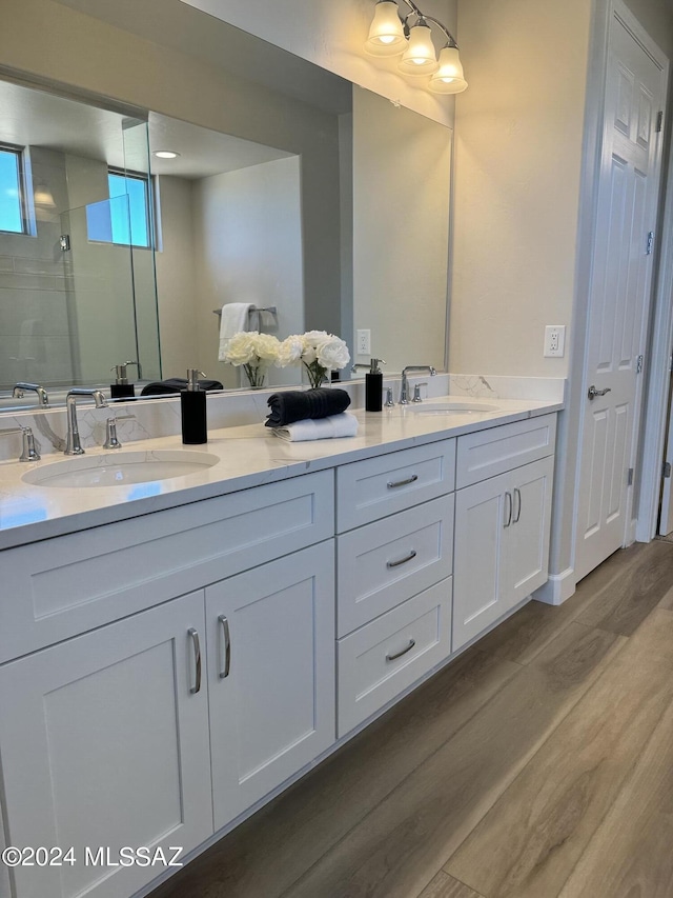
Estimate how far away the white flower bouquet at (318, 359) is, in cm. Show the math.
Edges: (277, 359), (350, 359)
Physical size ≈ 21.6 cm
Size in the image = 350 − 277 = 73 px
Focal length ≈ 640 px
Depth = focal length × physical size / size in the image = 640 × 21.6 / 73 = 189.4 cm
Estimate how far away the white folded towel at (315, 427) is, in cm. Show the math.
Edges: (277, 436), (357, 420)
Physical size ≈ 21.6 cm
Size in the image = √((357 − 277)² + (436 − 420)²) = 82 px
Depth = focal length × physical size / size in the image = 640 × 21.6 / 82 = 168.6 cm
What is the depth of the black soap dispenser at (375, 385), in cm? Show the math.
Edges: (374, 358), (373, 412)
Physical size ≈ 19.2 cm
Size in the image = √((374 − 373)² + (412 − 358)²) = 54 px
Depth = focal length × physical size / size in the image = 640 × 19.2 / 54 = 227.6 cm
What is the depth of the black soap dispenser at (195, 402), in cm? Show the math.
Edges: (192, 368), (195, 445)
Physical size ≈ 19.0 cm
Size in the image = √((195 − 192)² + (445 − 368)²) = 77 px
Depth = focal length × physical size / size in the image = 640 × 19.0 / 77 = 157.9 cm
